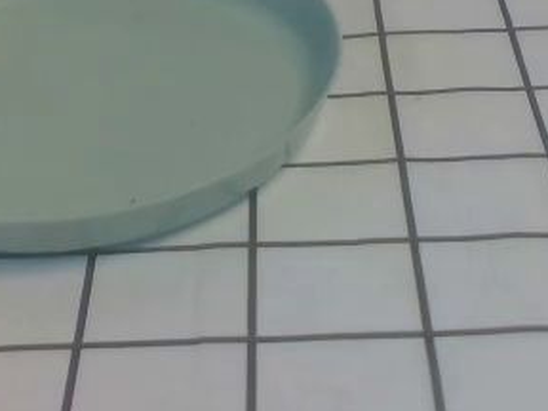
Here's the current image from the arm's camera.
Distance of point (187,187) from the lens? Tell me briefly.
38.3 centimeters from the camera.
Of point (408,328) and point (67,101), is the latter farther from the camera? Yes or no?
Yes
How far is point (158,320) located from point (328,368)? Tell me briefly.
roughly 5.4 centimeters
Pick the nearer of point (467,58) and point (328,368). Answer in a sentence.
That's point (328,368).
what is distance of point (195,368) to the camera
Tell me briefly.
32.1 centimeters, roughly.
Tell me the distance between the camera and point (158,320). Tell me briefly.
Roughly 33.8 centimeters from the viewpoint.
